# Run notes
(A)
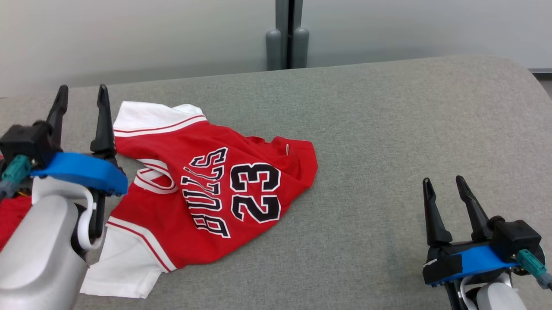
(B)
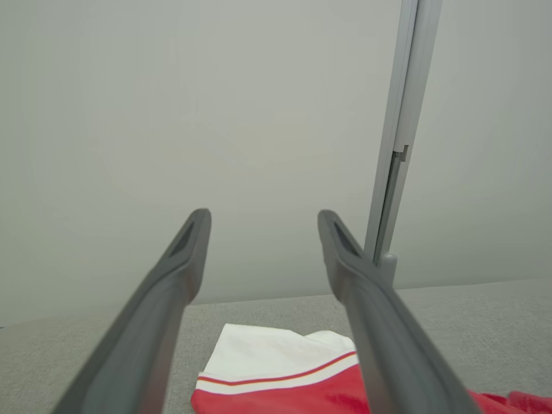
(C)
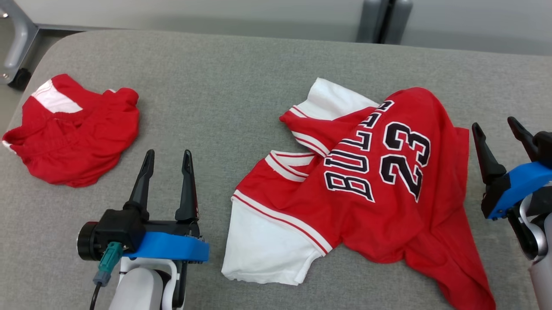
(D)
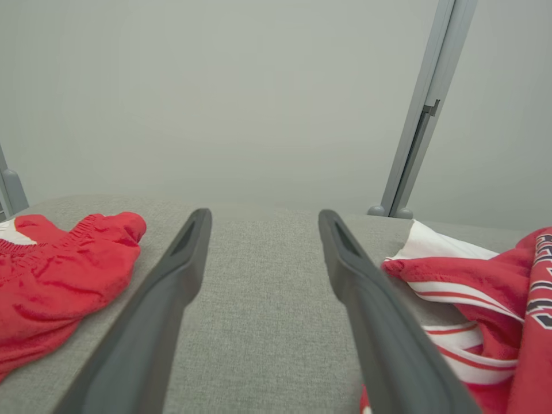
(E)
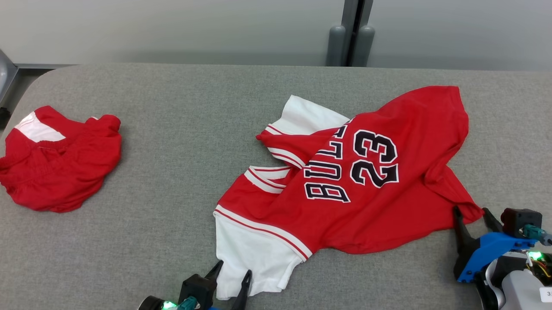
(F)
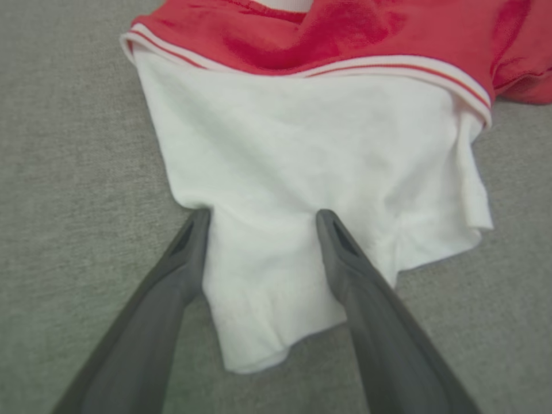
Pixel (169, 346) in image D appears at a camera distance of 2.7 inches.
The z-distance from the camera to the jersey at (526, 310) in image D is 7.7 inches.
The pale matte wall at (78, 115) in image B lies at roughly 19.7 inches from the camera.
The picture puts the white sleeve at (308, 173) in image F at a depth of 4.0 inches.
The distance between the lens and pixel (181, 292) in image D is 3.0 inches.
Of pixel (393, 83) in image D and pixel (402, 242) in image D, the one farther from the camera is pixel (393, 83) in image D.
